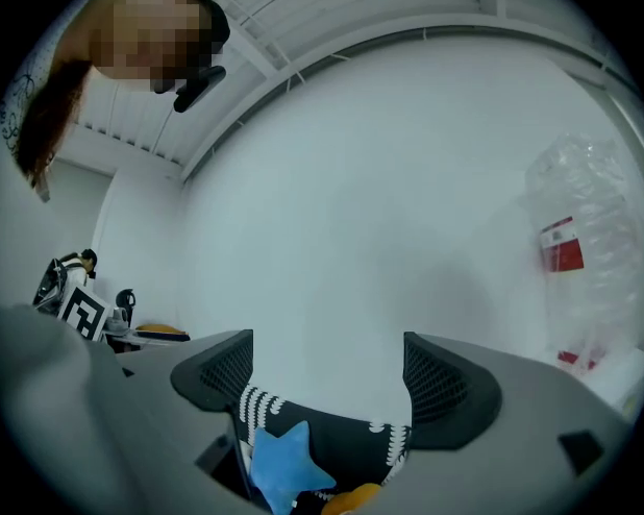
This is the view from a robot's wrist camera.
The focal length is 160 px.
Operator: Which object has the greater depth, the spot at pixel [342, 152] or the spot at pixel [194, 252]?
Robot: spot at pixel [194, 252]
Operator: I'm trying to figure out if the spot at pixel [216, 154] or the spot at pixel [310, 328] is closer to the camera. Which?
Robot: spot at pixel [310, 328]
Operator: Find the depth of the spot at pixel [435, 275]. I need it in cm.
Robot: 36
